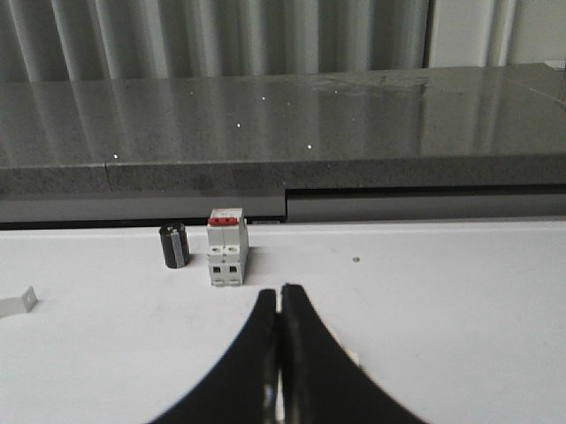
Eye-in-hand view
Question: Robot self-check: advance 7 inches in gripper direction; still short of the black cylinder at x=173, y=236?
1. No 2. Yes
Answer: 2

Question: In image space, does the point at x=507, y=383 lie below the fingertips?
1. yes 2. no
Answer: 1

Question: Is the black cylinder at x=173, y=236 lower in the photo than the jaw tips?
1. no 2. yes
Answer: 1

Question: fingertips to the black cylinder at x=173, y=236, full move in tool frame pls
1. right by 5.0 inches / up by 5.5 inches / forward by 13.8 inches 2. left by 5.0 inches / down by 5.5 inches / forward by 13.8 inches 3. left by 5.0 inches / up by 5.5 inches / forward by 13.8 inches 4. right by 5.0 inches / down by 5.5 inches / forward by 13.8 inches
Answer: 2

